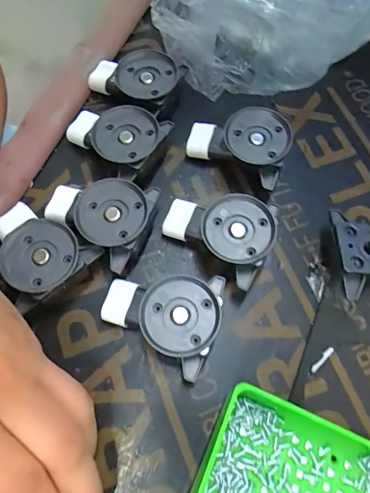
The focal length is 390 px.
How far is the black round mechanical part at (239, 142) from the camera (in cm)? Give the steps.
Opposite edges: (192, 125), (282, 163)
True span ≈ 6.6 cm
Apparent span = √((282 − 192)² + (163 − 125)²) = 98 px
Distance = focal length × true span ÷ apparent span = 390 × 6.6 ÷ 98 = 26.3 cm
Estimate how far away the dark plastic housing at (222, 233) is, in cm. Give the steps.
Opposite edges: (172, 201), (268, 254)
True span ≈ 6.6 cm
Apparent span = √((268 − 172)² + (254 − 201)²) = 110 px
Distance = focal length × true span ÷ apparent span = 390 × 6.6 ÷ 110 = 23.4 cm
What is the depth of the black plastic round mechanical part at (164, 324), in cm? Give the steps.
Opposite edges: (100, 317), (221, 317)
True span ≈ 6.8 cm
Apparent span = 221 − 100 = 121 px
Distance = focal length × true span ÷ apparent span = 390 × 6.8 ÷ 121 = 21.9 cm
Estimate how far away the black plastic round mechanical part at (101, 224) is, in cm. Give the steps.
Opposite edges: (57, 186), (141, 246)
True span ≈ 6.2 cm
Apparent span = √((141 − 57)² + (246 − 186)²) = 103 px
Distance = focal length × true span ÷ apparent span = 390 × 6.2 ÷ 103 = 23.5 cm
